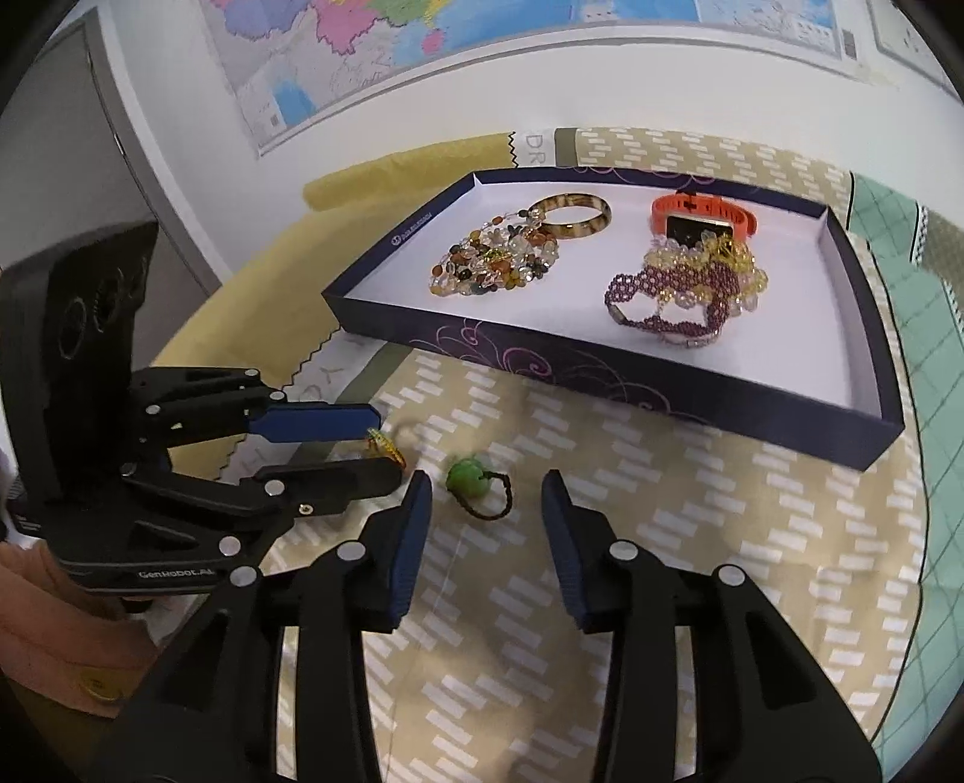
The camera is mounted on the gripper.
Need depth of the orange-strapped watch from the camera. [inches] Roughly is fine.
8 inches

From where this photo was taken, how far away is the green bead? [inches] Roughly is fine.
5 inches

